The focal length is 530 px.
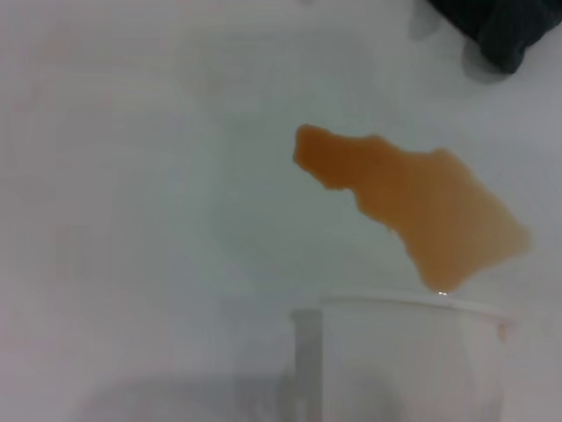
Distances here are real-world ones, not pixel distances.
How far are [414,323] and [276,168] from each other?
0.332 ft

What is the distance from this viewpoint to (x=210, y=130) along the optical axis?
0.935ft

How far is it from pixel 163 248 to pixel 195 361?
5.7 cm

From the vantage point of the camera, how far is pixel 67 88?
0.299 m

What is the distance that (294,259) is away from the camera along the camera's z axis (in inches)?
10.01

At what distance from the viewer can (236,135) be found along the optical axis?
0.283 m

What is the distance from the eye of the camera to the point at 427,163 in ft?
0.893

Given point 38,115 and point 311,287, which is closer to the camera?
point 311,287

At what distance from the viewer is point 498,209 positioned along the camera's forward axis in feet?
0.856

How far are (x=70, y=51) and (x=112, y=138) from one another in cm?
6.6

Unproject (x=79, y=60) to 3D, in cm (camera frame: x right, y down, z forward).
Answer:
(-11.1, -8.7, 30.7)

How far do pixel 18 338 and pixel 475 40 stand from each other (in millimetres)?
280

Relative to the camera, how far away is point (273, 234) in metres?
0.260

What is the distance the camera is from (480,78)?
0.957ft

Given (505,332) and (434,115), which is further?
(434,115)

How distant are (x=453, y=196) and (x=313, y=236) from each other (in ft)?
0.235

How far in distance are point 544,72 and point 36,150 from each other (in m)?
0.275

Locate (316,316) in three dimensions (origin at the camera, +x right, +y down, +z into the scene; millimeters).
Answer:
(19, 47, 243)

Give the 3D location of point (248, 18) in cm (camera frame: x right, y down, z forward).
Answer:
(-1.5, -11.4, 31.4)

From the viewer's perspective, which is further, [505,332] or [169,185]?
[169,185]

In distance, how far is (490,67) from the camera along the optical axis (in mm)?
295
